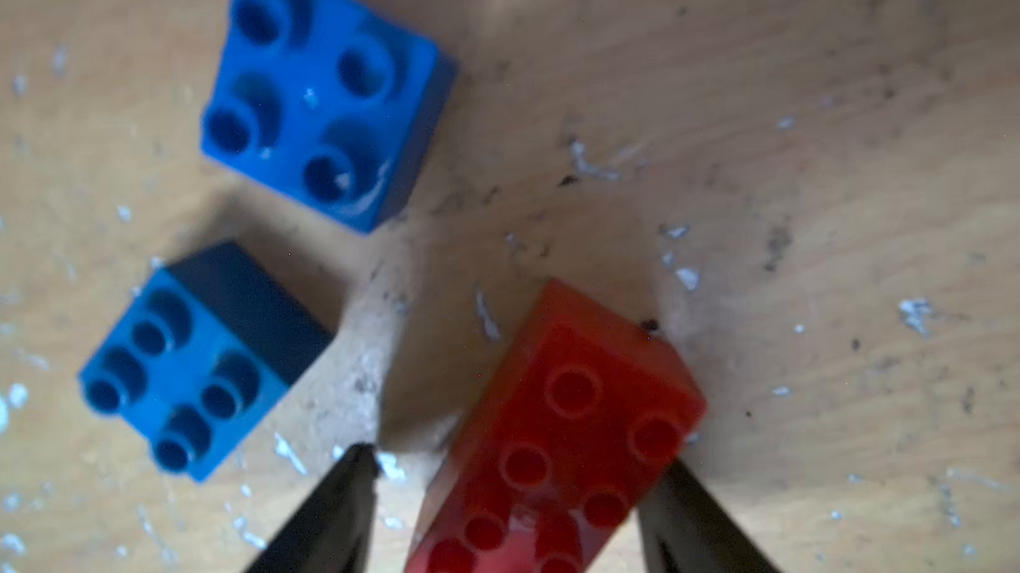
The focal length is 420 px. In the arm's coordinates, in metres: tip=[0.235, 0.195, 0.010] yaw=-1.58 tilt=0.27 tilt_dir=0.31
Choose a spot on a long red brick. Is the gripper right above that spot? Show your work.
Long red brick: pixel (556, 438)
Going straight down, the gripper lands at: (494, 465)
Error right in the image ≈ 0.013 m
Error up in the image ≈ 0.022 m
Image right, in the arm's axes = (cos(yaw), sin(yaw)) = (cos(-1.58), sin(-1.58)) = (-0.009, -1.000)
Image up, in the arm's axes = (-sin(yaw), cos(yaw)) = (1.000, -0.009)
Move = error right · image right + error up · image up = 0.013 · (-0.009, -1.000) + 0.022 · (1.000, -0.009) = (0.022, -0.013) m
Goal = tip + move = (0.235, 0.195) + (0.022, -0.013) = (0.257, 0.182) m
Distance to move = √(0.022² + (-0.013)²) = 0.026 m
Lined up (within 0.02 m)? 0.026 ≥ 0.02, so no
